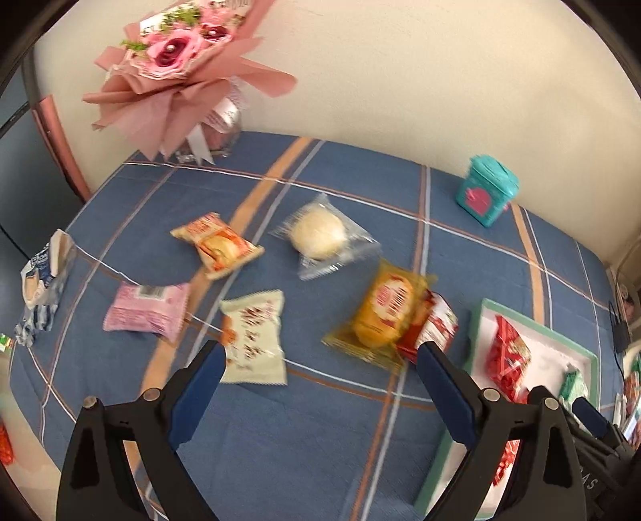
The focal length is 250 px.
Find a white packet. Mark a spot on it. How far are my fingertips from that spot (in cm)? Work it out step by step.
Where the fingertips would meet: at (319, 339), depth ≈ 13.1 cm
White packet: at (339, 248), depth ≈ 24.6 cm
Ahead = object depth − fingertip depth = 24.6 − 13.1 = 11.5 cm
Right of the fingertips ≈ 2.0 cm
Down from the fingertips ≈ -6.1 cm
Distance = √(ahead² + right² + down²) = √(11.5² + 2.0² + (-6.1)²) = 13.2 cm
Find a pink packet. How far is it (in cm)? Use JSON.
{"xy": [139, 308], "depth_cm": 19.7}
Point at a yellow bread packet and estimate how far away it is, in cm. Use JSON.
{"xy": [381, 319], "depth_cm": 20.0}
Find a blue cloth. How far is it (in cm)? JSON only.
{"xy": [328, 445], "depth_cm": 17.8}
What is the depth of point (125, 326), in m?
0.20
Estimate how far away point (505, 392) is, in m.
0.18
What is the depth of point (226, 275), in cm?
26.0
